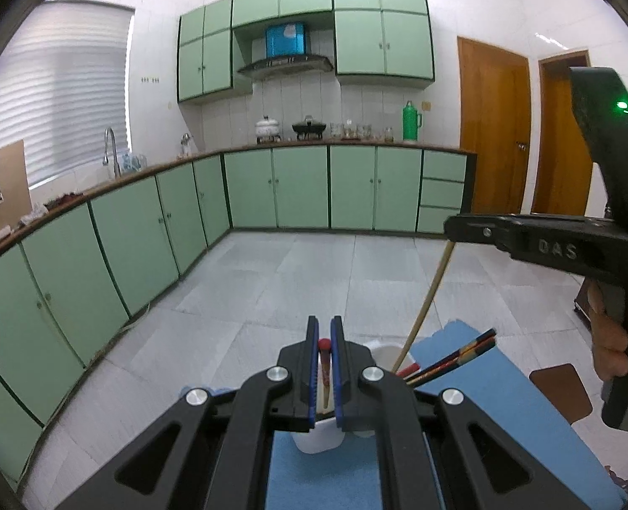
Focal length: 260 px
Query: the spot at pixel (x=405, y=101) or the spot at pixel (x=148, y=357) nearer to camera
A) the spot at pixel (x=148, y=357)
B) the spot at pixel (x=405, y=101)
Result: A
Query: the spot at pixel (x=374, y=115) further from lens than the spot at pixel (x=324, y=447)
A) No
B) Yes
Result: B
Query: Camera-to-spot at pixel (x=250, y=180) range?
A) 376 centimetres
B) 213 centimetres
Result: B
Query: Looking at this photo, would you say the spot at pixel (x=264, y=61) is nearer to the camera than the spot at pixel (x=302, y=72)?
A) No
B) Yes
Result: B
